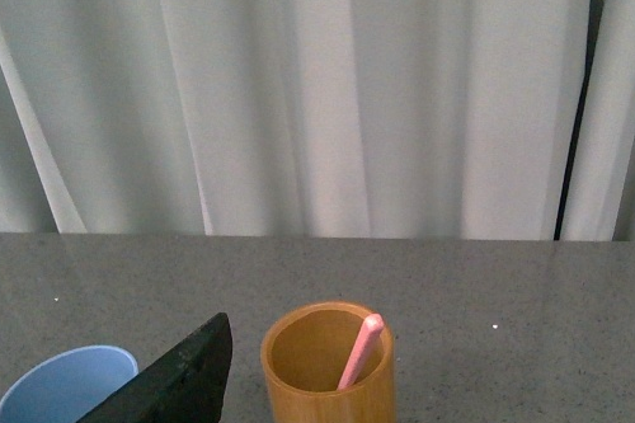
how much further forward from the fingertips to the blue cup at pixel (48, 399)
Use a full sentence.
Looking down the gripper's axis, the fingertips are behind the blue cup at pixel (48, 399) by 0.146 m.
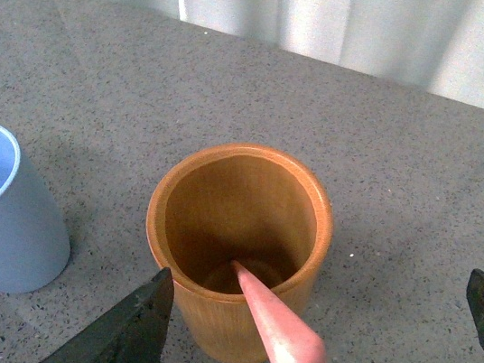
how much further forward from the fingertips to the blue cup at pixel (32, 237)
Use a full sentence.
Looking down the gripper's axis, the fingertips are behind the blue cup at pixel (32, 237) by 0.090 m.
